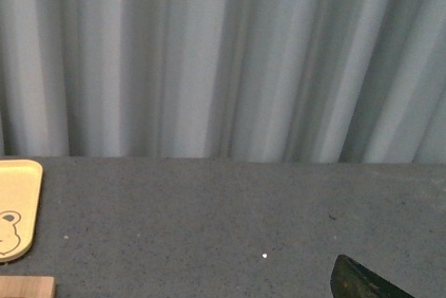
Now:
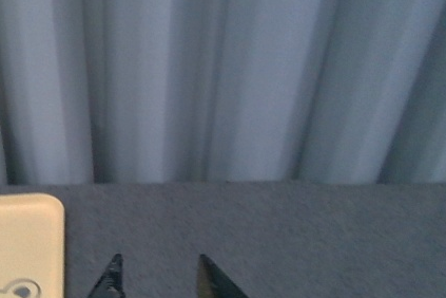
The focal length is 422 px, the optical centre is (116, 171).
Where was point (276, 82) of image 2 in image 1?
[199, 83]
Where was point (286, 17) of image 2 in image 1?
[202, 37]
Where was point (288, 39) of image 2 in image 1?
[204, 52]
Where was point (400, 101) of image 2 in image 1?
[290, 100]
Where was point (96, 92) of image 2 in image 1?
[70, 88]
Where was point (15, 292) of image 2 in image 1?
[3, 217]
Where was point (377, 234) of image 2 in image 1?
[267, 193]
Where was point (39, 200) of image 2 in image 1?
[25, 164]
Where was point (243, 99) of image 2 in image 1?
[177, 96]
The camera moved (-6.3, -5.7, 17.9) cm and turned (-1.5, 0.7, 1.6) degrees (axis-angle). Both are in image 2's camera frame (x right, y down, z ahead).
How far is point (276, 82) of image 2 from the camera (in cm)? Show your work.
Same point in image 1: (199, 83)
Lens distortion: small
Without the rotation = (199, 83) rotated by (1.5, -0.7, -1.6) degrees = (191, 69)
Shift in x = 191 - 276 = -85 px
Pixels from centre = 191 - 116 = 75 px
Depth = (focal length * move right - pixels from centre * move ahead) / shift = (422 * (-6.3) - 75 * 17.9) / (-85) = (-2658.6 - 1342.5) / (-85) = -4001.1 / (-85) = 47.1 cm
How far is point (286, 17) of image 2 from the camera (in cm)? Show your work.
Same point in image 1: (202, 37)
Lens distortion: small
Without the rotation = (202, 37) rotated by (1.5, -0.7, -1.6) degrees = (193, 23)
Shift in x = 193 - 286 = -93 px
Pixels from centre = 193 - 116 = 77 px
Depth = (focal length * move right - pixels from centre * move ahead) / shift = (422 * (-6.3) - 77 * 17.9) / (-93) = (-2658.6 - 1378.3) / (-93) = -4036.9 / (-93) = 43.4 cm
